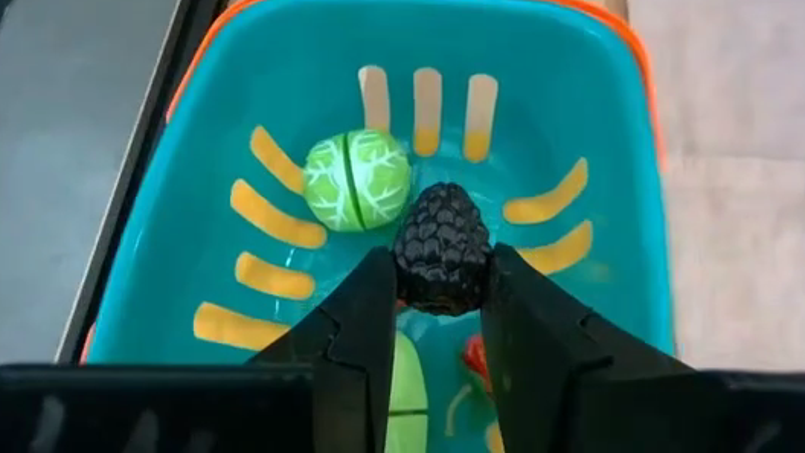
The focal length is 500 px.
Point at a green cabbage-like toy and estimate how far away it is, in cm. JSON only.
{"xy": [355, 170], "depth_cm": 22.0}
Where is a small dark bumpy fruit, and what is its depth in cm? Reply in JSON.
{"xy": [441, 249], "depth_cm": 9.9}
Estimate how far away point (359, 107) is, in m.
0.251
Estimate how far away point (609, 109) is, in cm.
17.2
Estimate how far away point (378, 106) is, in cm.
25.2
